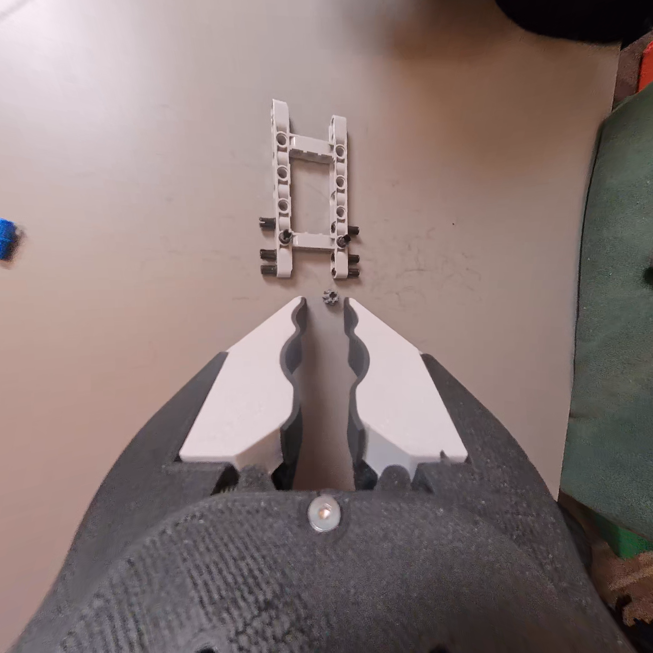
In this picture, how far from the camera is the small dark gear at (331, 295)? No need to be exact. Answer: Around 158 millimetres.
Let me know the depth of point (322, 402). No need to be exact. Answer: Around 165 millimetres.
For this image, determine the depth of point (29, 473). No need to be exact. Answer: Around 118 millimetres.
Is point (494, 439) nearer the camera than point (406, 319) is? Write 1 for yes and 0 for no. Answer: 1
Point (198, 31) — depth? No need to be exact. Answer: Around 129 millimetres.
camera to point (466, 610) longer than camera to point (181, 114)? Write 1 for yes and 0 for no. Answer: 0
